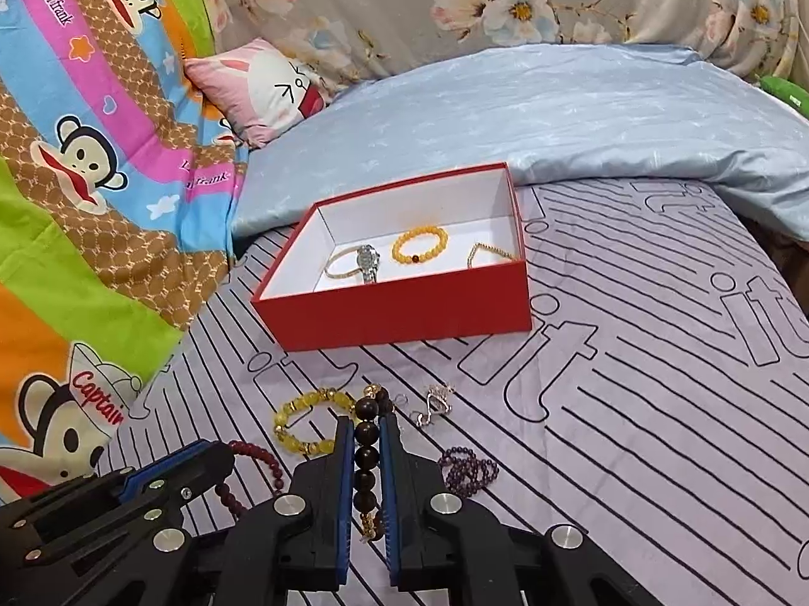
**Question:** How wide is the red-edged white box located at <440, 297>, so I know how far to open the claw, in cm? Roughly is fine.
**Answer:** 25 cm

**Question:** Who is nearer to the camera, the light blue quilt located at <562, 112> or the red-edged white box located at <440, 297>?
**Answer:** the red-edged white box

